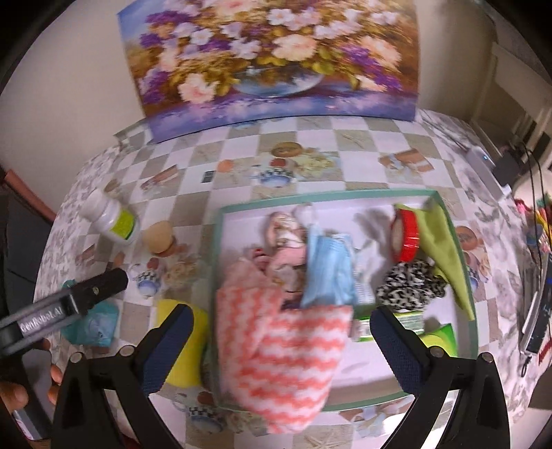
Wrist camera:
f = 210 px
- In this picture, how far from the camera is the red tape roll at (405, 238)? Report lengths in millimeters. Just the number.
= 182
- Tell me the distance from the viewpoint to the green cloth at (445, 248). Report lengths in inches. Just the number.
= 6.9
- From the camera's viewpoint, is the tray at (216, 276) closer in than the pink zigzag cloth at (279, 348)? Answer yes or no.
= No.
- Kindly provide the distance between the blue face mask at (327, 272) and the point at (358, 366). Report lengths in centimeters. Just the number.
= 10.7
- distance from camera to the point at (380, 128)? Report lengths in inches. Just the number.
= 12.5
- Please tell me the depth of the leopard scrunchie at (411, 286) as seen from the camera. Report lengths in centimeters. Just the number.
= 18.4
